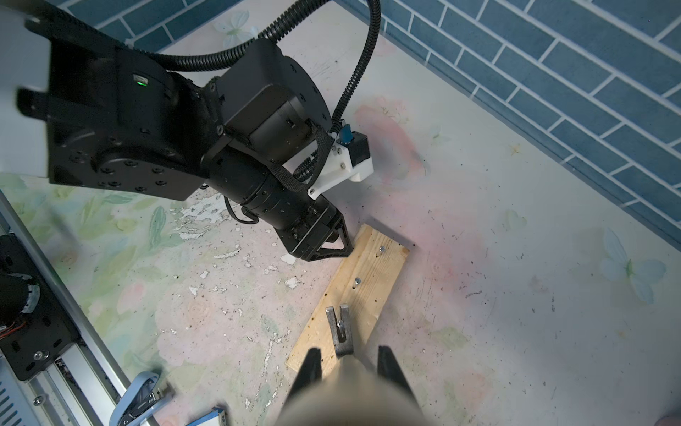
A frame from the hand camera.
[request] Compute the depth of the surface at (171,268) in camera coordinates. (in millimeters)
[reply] Depth: 365 millimeters.
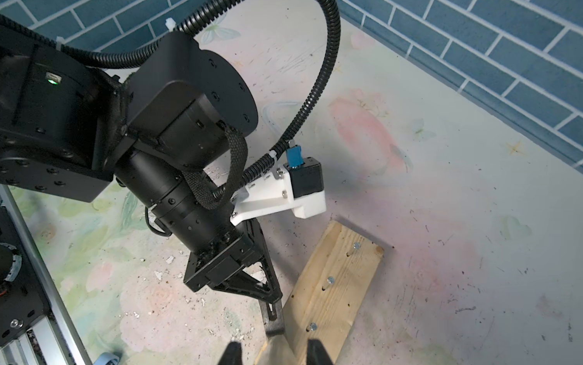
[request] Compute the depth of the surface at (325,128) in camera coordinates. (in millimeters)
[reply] Depth: 483 millimeters.
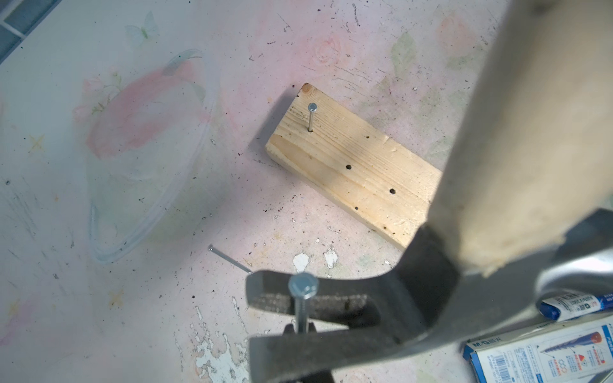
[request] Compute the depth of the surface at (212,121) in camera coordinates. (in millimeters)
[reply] Depth: 265 millimeters.
